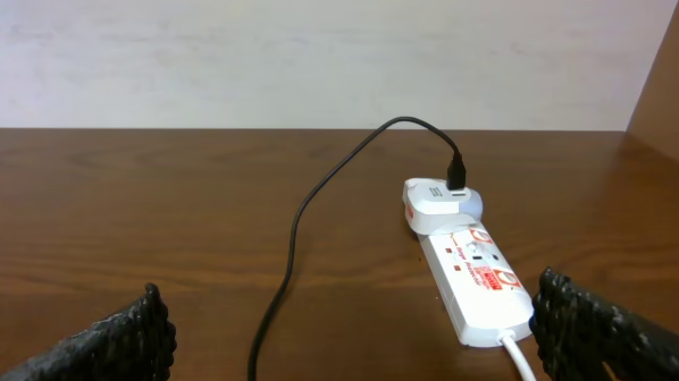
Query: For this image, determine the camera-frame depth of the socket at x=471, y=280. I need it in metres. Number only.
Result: 0.295
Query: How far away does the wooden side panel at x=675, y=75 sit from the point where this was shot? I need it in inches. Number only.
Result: 21.6
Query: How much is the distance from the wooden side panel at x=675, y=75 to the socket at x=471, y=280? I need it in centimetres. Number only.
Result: 53.7
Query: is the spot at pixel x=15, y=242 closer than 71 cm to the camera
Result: yes
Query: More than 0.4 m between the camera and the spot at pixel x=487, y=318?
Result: no
